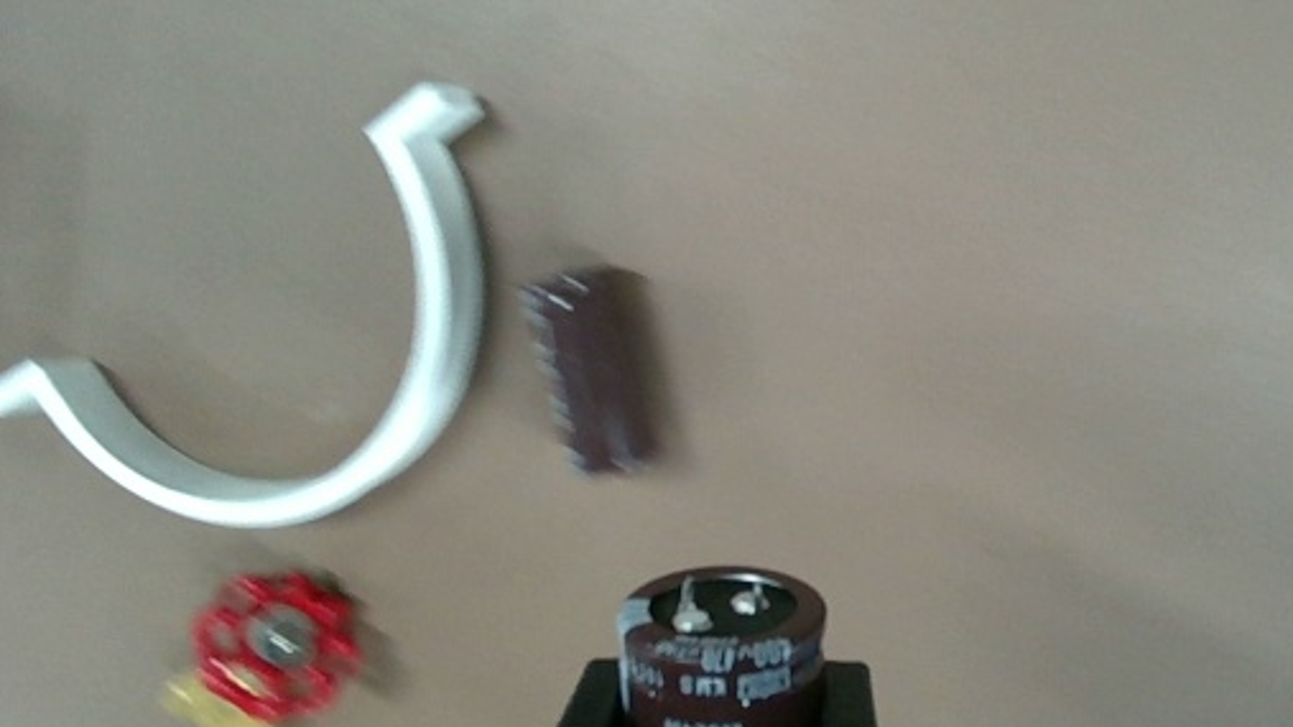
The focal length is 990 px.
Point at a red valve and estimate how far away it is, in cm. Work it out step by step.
Position in the image: (276, 646)
Edge pixels: (266, 576), (288, 717)
Span in the image = √((288 - 266)² + (717 - 576)²) = 143 px
True span ≈ 4.8 cm
Distance = focal length × true span / span in the image = 990 × 4.8 / 143 = 33.2 cm
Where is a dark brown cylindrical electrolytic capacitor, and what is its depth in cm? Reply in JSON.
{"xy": [717, 641], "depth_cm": 13.2}
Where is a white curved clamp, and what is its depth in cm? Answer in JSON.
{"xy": [411, 136], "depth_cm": 29.5}
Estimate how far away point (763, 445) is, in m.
0.319
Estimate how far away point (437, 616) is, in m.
0.349
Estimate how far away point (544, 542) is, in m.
0.337
